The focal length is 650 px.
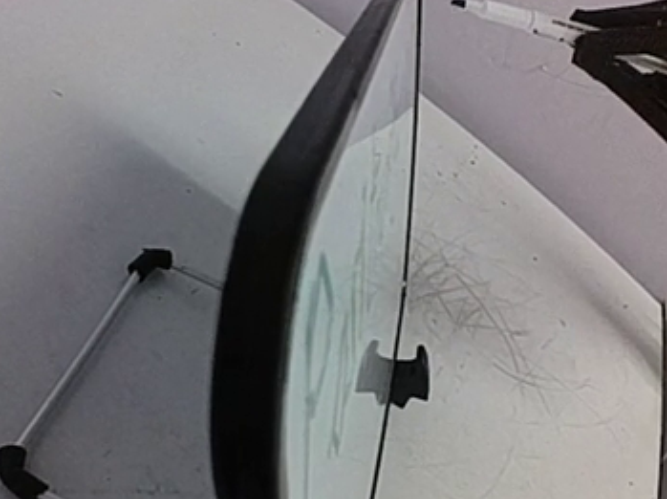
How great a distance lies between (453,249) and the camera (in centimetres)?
52.3

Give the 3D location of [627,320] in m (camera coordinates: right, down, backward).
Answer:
(0.304, 0.069, -0.624)

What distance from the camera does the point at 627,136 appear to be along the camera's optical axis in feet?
2.30

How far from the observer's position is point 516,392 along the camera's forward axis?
0.43m

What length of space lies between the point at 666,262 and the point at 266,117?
522 mm

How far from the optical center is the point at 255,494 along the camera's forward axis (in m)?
0.06

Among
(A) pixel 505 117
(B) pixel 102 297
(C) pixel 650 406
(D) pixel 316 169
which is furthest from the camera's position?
(A) pixel 505 117

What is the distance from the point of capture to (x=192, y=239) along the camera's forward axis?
371mm

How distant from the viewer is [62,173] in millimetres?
355

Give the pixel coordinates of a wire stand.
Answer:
[75,368]

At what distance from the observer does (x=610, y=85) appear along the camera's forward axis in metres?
0.27

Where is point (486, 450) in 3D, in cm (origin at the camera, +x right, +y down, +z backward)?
(9.4, 12.0, -37.4)

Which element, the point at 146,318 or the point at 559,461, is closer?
the point at 146,318

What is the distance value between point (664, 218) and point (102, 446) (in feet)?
2.26

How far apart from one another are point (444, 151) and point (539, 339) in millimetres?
237

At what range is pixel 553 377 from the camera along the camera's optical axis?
47.1cm

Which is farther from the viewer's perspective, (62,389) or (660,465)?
(660,465)

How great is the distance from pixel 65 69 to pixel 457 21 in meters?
0.48
